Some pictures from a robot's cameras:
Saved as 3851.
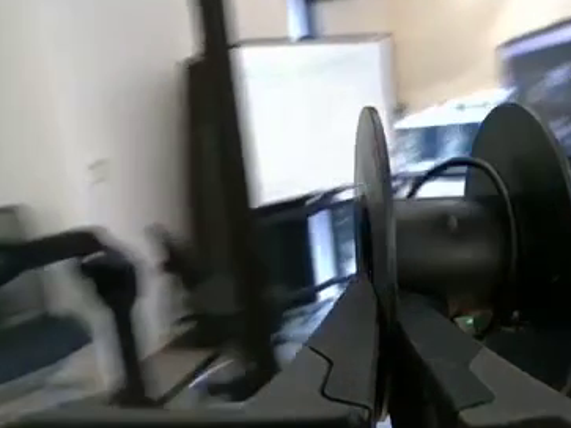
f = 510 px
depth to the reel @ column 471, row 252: 13 centimetres
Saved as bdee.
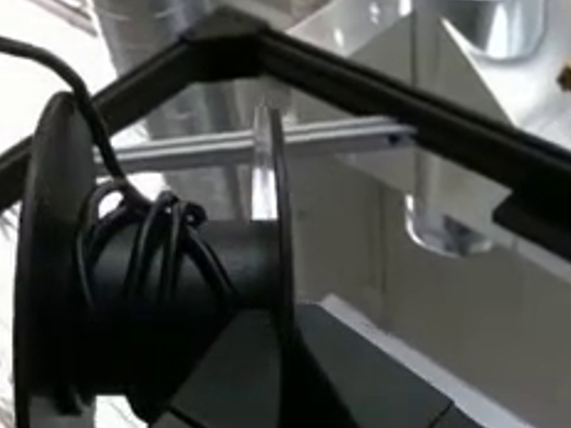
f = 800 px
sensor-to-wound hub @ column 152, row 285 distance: 12 centimetres
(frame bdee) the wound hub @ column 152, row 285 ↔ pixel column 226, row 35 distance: 62 centimetres
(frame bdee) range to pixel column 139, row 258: 12 centimetres
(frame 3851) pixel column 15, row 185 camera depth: 279 centimetres
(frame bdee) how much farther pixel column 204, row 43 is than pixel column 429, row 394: 64 centimetres
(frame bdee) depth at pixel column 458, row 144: 61 centimetres
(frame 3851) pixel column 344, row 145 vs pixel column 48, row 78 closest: Pixel column 48, row 78
